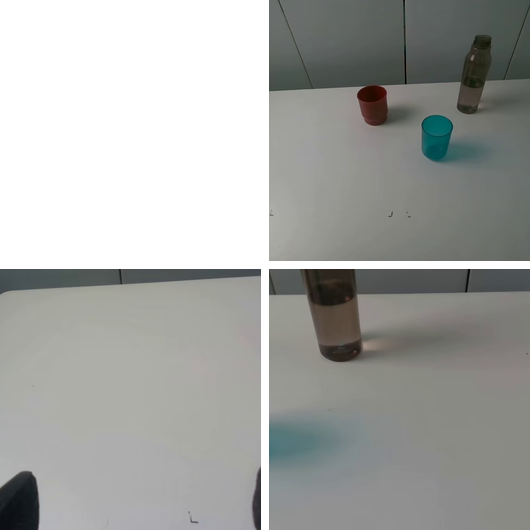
Which has the larger depth value, the bottle at (333, 314) or the surface at (308, 528)? The bottle at (333, 314).
Tell me the distance between the camera and the surface at (335, 306). 453 mm.
The surface at (377, 383) nearer to the lens than the surface at (396, 503)? Yes or no? No.
